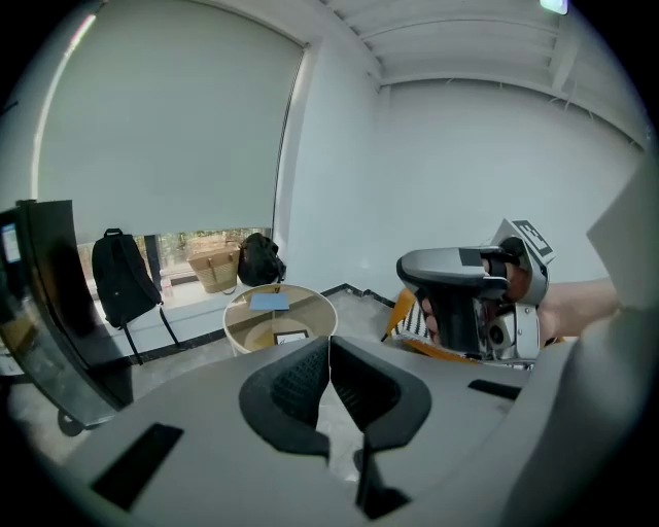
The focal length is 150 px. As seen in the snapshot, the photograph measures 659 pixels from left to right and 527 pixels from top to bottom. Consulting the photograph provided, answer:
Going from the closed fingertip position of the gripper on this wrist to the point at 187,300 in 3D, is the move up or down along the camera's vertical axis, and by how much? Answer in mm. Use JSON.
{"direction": "down", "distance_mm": 204}

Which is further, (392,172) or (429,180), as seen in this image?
(392,172)

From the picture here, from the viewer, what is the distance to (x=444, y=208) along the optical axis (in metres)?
1.317

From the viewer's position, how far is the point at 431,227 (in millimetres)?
1430

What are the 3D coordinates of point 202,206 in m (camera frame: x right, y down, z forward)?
(-0.856, -0.377, 0.867)

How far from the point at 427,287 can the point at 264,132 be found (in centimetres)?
145.9

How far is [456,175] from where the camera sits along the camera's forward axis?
3.828 ft

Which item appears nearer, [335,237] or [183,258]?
[183,258]

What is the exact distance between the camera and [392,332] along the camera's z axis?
1.121m

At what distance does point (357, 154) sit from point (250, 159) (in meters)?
1.085

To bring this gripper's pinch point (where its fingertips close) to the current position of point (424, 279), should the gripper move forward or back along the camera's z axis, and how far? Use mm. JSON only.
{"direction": "forward", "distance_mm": 21}

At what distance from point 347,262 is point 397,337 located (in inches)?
42.46

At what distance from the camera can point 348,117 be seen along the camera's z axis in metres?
1.205

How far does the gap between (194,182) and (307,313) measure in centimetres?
112.1

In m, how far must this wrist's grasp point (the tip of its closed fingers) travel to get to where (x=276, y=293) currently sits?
0.941

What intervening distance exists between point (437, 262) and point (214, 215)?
1.266 meters

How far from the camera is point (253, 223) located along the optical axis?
1195 millimetres

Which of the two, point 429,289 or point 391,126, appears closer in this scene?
point 429,289

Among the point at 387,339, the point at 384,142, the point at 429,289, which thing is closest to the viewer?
the point at 429,289

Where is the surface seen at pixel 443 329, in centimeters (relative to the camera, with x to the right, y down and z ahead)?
(12.5, 7.4, 13.9)

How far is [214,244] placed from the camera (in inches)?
46.41

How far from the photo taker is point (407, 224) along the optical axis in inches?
62.48

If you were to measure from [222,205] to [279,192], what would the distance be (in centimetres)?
46.8

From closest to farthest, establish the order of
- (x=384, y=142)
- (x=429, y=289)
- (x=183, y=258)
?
(x=429, y=289)
(x=183, y=258)
(x=384, y=142)

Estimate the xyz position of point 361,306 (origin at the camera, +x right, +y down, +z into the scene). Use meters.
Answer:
(0.411, 0.541, 1.824)

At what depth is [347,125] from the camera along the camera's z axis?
122.9cm

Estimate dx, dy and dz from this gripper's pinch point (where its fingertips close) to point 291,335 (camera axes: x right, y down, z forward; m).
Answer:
(-0.174, 0.287, 0.563)
